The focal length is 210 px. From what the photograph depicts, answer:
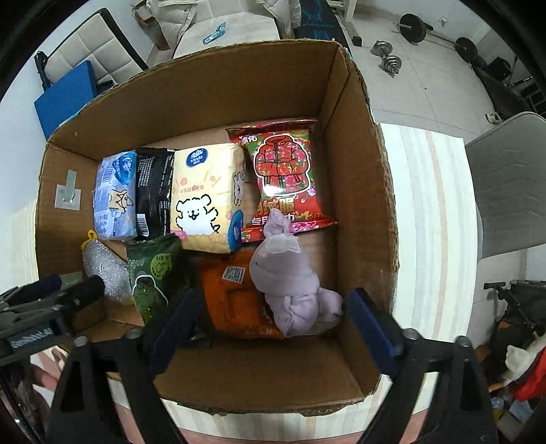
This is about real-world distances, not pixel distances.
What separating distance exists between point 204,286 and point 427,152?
300mm

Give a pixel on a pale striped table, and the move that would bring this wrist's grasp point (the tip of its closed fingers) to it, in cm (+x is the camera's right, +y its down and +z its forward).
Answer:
(433, 219), offset (19.7, -5.1, 7.5)

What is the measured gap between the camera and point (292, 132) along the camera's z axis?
177mm

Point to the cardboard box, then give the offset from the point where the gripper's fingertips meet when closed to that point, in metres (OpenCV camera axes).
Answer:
[358, 191], offset (0.057, -0.063, 0.004)

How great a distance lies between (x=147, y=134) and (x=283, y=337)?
25.8cm

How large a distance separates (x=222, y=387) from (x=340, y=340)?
0.11 metres

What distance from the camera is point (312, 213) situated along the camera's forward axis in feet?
0.57

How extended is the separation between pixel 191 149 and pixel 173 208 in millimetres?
54

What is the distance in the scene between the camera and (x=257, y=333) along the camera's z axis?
0.16 meters

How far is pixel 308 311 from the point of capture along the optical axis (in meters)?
0.15

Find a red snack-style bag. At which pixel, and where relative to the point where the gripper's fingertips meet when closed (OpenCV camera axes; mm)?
(287, 174), offset (11, -82, 39)

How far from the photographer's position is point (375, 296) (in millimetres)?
114

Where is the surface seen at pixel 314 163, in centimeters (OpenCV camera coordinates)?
(3.9, -6.3, 18.8)

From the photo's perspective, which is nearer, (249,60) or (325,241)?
(249,60)

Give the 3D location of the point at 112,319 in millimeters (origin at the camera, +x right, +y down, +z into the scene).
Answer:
(-230, 128, 217)

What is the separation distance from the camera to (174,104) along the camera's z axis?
0.515ft

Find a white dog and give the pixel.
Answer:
[205,202]

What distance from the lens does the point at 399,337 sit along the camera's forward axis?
0.06 m

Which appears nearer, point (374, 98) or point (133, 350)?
point (133, 350)

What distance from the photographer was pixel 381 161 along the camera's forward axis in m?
0.10

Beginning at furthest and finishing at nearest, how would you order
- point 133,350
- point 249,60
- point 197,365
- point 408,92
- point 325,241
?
point 408,92, point 325,241, point 197,365, point 249,60, point 133,350

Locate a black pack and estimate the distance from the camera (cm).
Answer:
(154, 191), 18.9 cm

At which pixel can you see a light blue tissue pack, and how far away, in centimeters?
(114,198), 16.3 centimeters
